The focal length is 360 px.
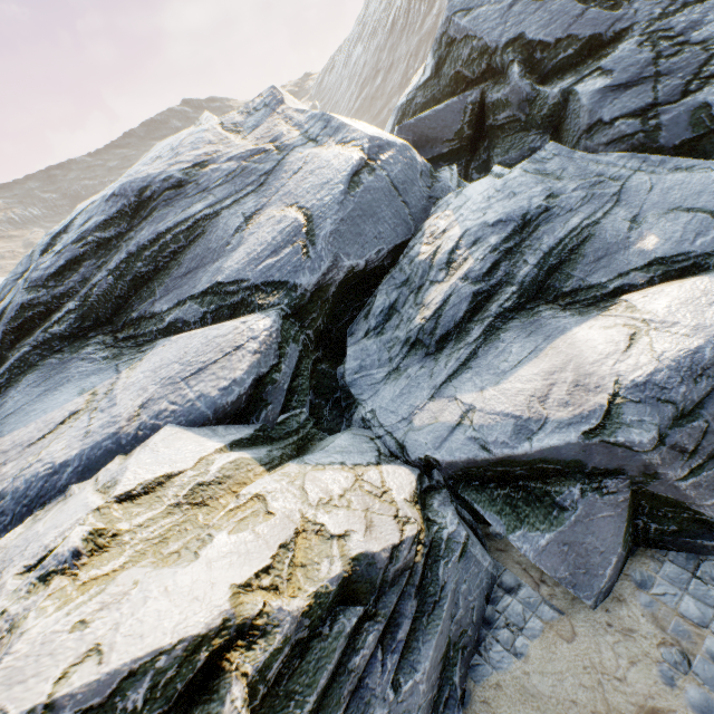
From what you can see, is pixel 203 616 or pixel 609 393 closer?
pixel 203 616

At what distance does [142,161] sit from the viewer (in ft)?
38.8

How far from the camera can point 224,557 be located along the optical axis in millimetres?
3102

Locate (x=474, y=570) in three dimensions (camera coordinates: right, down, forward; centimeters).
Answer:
(144, 262, 438)

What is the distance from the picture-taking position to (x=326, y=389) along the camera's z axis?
285 inches

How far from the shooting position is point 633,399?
3713 mm

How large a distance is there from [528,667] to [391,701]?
64.4 inches

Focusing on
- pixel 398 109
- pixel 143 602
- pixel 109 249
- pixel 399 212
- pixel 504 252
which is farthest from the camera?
pixel 398 109

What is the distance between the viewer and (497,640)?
4141 millimetres

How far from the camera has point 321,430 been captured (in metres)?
6.63

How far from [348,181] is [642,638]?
8155 millimetres

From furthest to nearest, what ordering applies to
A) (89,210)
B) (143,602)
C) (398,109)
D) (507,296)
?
(398,109), (89,210), (507,296), (143,602)

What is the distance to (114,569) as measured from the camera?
9.71 ft

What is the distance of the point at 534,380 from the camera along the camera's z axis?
14.6ft

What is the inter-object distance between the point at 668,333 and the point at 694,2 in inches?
352

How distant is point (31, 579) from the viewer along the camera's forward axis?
280 centimetres

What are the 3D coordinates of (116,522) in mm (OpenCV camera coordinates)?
(-2244, 1546, 3332)

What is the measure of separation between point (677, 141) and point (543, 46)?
179 inches

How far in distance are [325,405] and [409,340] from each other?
2.14m

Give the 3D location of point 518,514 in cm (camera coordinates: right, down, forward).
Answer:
(186, 182, 412)

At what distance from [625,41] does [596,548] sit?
10.6m

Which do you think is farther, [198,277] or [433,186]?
[433,186]

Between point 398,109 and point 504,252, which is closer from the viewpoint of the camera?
point 504,252
